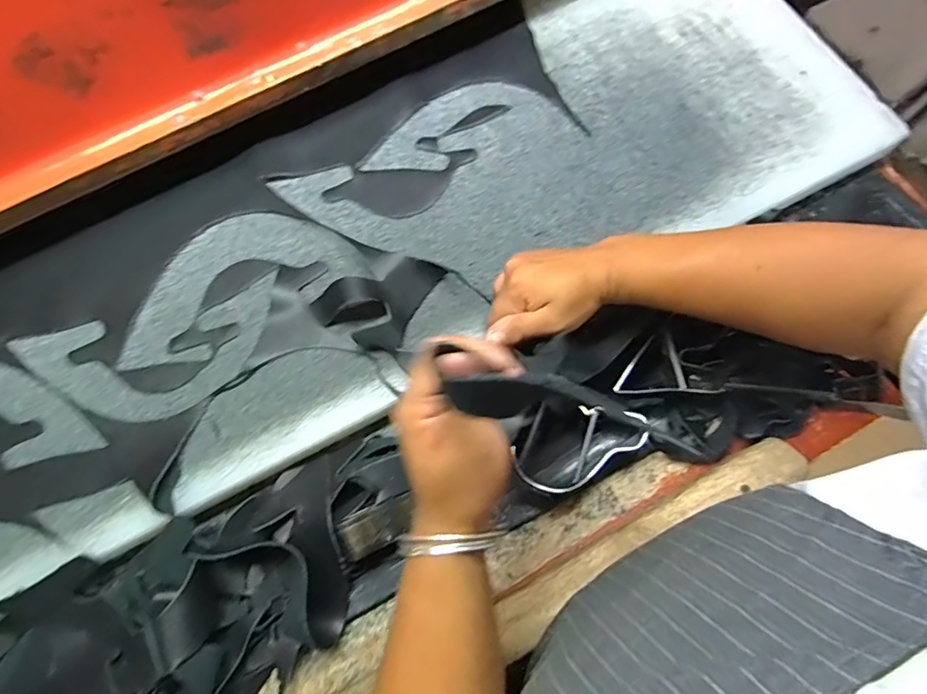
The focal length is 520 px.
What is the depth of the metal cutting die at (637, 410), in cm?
46.5
